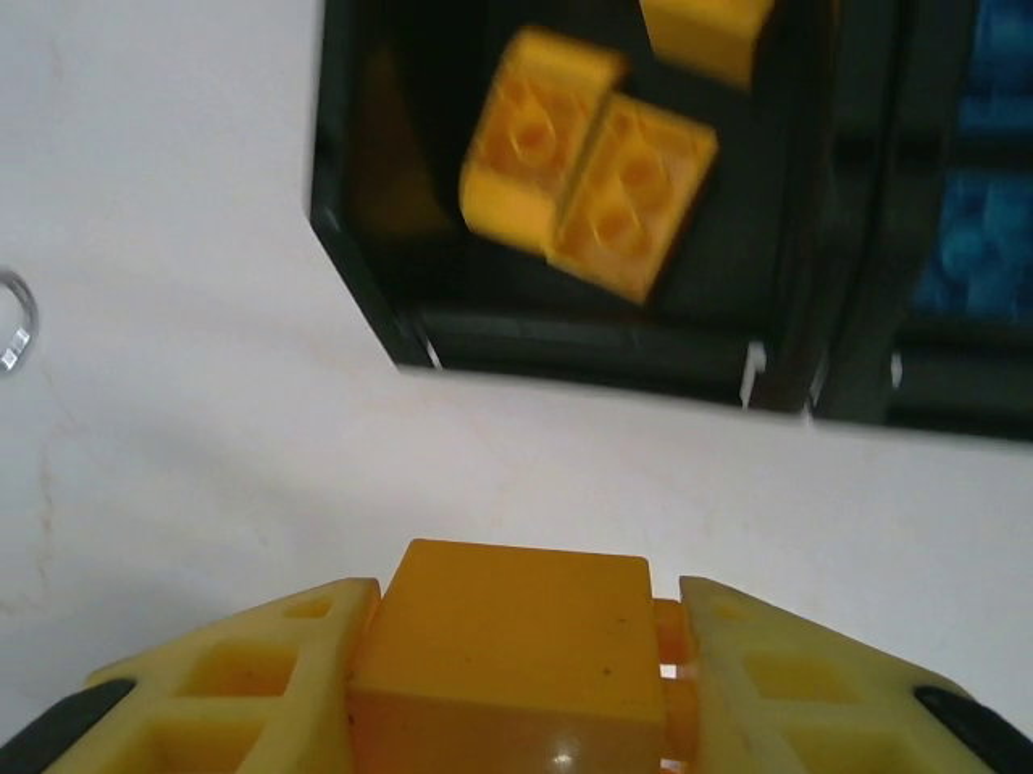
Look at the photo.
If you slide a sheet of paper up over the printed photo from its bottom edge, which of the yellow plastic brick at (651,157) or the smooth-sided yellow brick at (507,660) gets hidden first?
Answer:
the smooth-sided yellow brick
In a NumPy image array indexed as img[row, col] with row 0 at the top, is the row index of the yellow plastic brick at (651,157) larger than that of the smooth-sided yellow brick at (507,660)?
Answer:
no
